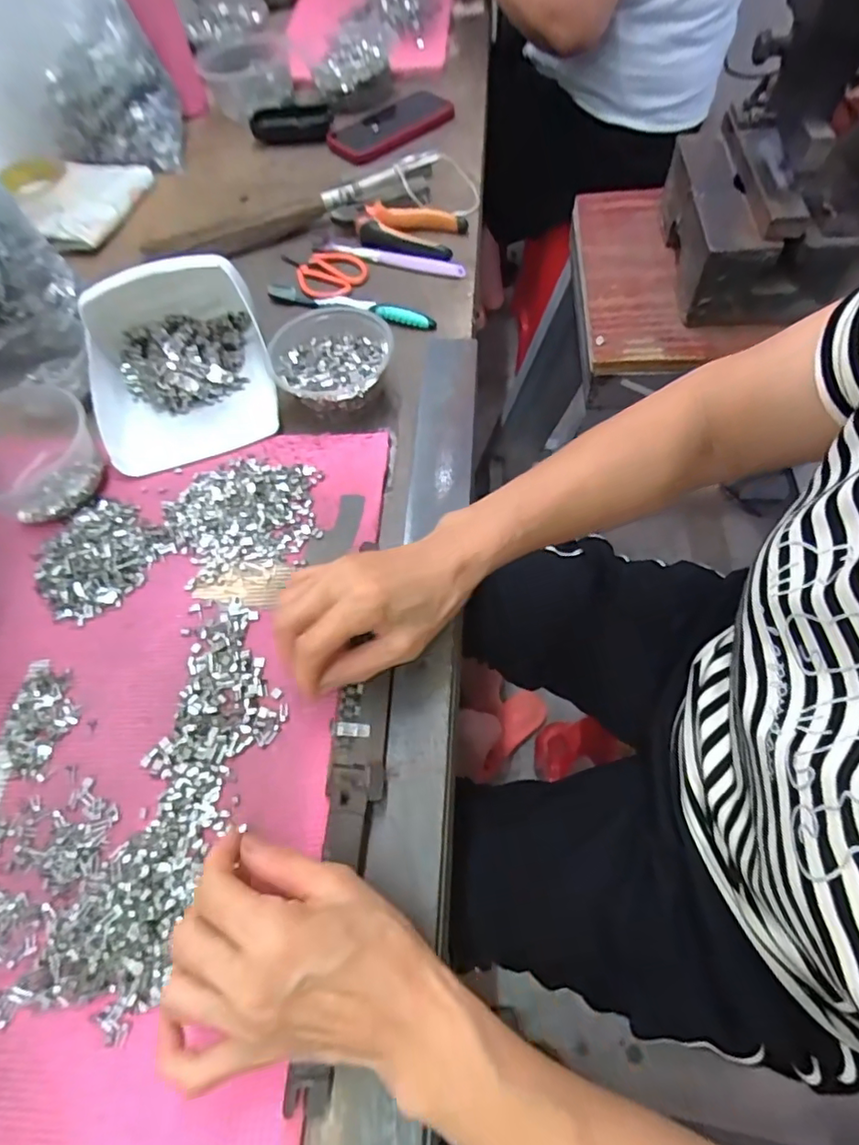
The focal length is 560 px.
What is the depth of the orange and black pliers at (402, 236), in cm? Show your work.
Opposite edges: (359, 215), (466, 234)
Real size across the view ≈ 11.9 cm
Size in the image = √((466 - 359)² + (234 - 215)²) = 109 px
Distance from the camera = focal length · real size / size in the image = 560 · 11.9 / 109 = 61.1 cm
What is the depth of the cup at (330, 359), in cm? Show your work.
Opposite edges: (267, 349), (392, 349)
Real size across the view ≈ 11.0 cm
Size in the image = 392 - 267 = 125 px
Distance from the camera = focal length · real size / size in the image = 560 · 11.0 / 125 = 49.3 cm
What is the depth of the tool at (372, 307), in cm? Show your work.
Opposite edges: (267, 291), (436, 324)
Real size across the view ≈ 17.4 cm
Size in the image = √((436 - 267)² + (324 - 291)²) = 172 px
Distance from the camera = focal length · real size / size in the image = 560 · 17.4 / 172 = 56.7 cm
